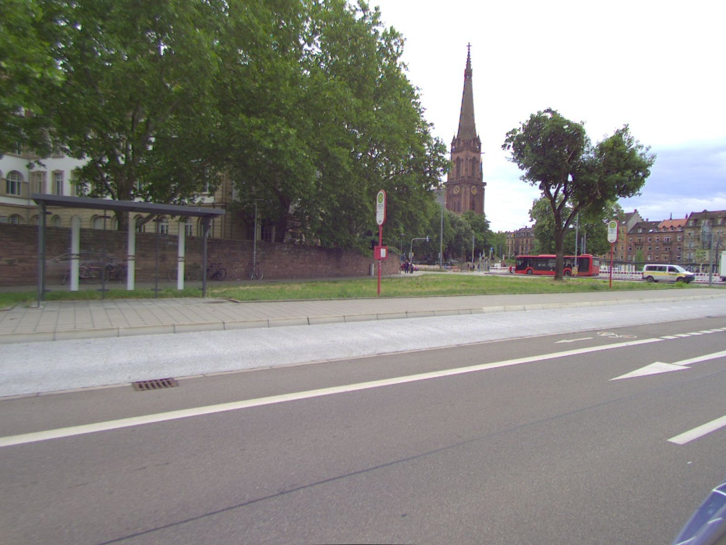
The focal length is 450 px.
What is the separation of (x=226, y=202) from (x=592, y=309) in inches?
1350

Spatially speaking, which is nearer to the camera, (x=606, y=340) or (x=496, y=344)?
(x=496, y=344)

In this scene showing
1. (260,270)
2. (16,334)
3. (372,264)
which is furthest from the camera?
(372,264)

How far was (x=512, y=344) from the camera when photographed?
907cm

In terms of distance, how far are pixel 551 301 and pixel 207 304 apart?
11.7m

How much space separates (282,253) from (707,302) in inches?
904

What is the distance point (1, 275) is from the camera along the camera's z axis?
16679mm

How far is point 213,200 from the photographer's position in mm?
42150

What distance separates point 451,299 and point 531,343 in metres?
6.44

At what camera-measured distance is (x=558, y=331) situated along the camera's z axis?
434 inches

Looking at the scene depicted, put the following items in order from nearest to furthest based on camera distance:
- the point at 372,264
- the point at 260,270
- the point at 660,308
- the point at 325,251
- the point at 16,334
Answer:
the point at 16,334
the point at 660,308
the point at 260,270
the point at 325,251
the point at 372,264

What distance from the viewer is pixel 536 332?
1080 cm

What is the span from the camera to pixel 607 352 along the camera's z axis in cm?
834

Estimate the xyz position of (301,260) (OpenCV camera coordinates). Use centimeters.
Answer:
(-431, -77, 3155)

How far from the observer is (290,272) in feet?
100

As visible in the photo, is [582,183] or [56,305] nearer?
[56,305]

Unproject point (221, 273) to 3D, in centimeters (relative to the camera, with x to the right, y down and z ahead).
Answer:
(-780, 6, 2480)

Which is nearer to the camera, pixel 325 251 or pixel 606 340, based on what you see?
pixel 606 340

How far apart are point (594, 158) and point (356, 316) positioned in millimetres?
22683

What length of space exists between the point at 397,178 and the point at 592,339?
37174 millimetres

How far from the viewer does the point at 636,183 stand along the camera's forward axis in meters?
27.3

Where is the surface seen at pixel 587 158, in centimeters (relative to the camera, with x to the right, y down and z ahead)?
(1367, -666, 2731)

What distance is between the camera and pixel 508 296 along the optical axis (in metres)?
17.4
